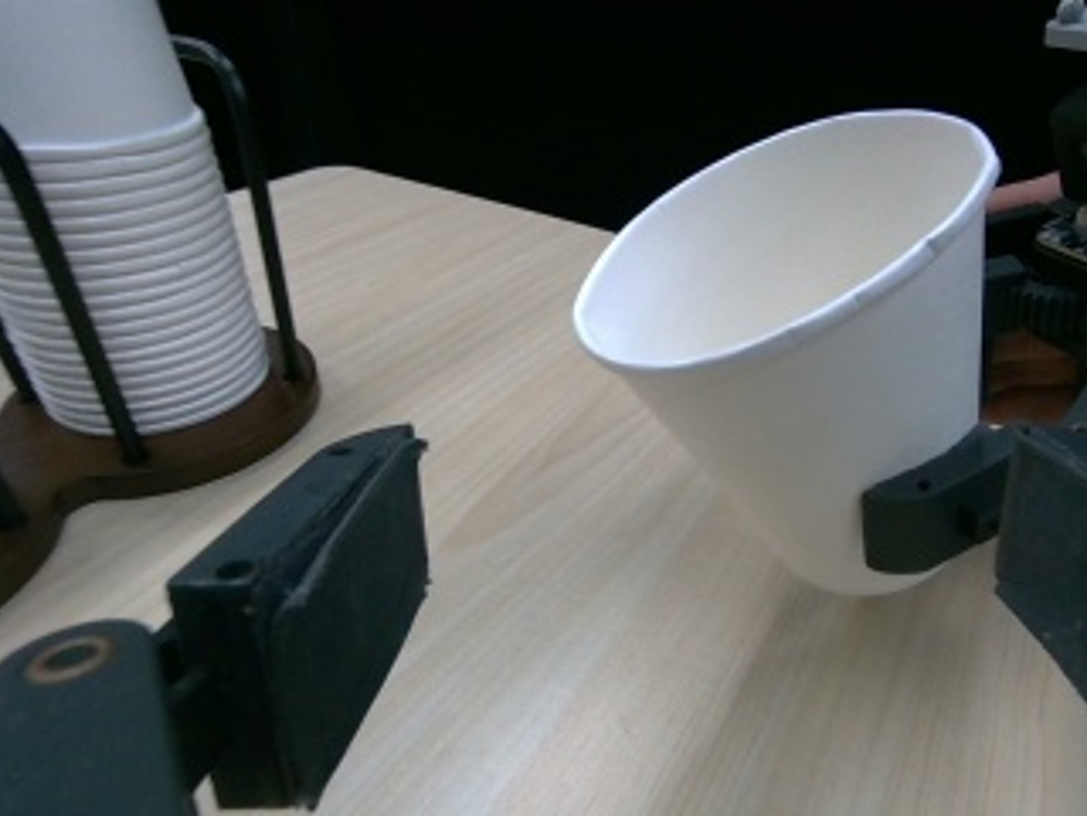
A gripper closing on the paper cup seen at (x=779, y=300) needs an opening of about 8 cm.
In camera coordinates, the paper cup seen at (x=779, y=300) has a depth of 18 cm.
